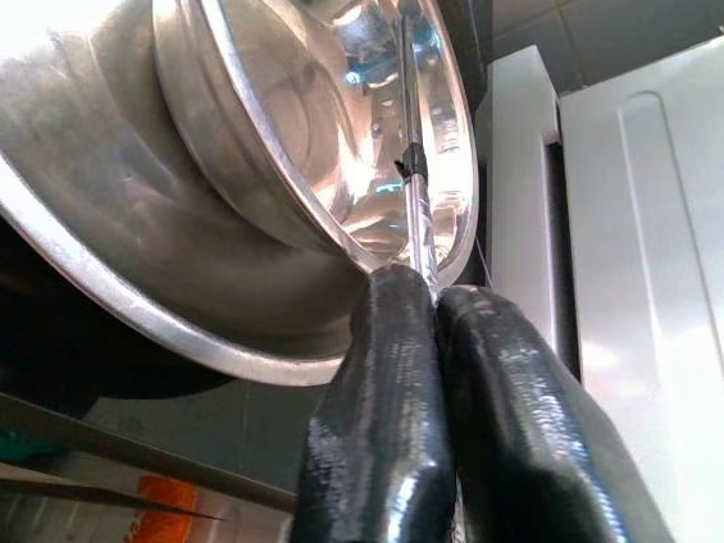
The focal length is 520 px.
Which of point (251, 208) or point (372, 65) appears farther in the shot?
point (372, 65)

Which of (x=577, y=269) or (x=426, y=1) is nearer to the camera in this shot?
(x=426, y=1)

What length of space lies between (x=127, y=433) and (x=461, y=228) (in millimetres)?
138

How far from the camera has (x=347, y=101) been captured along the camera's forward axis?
0.676 ft

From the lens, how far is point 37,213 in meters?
0.08

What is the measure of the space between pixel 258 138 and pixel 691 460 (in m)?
0.32

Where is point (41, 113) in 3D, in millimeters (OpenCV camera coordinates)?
(-73, -36, 114)

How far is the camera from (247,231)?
0.516ft

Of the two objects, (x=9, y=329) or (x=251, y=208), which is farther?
(x=251, y=208)

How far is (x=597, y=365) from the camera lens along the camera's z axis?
35.8 cm

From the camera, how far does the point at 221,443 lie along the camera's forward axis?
0.15 metres

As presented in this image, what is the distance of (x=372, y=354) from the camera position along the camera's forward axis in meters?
0.07

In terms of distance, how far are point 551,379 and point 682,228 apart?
0.37 meters

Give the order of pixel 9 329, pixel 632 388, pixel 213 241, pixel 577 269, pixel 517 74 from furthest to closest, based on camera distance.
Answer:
pixel 517 74
pixel 577 269
pixel 632 388
pixel 213 241
pixel 9 329

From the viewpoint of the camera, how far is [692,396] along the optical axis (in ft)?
1.04

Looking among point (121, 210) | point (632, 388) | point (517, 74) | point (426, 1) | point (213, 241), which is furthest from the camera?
point (517, 74)

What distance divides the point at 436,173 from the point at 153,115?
0.11m

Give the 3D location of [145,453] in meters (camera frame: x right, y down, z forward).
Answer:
(-0.058, 0.048, 0.133)

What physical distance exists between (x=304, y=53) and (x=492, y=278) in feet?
0.90

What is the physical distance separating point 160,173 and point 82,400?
62 mm

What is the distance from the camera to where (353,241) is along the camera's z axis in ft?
0.41

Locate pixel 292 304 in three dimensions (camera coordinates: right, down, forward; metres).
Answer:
(-0.023, 0.011, 0.167)

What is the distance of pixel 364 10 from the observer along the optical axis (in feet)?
0.64
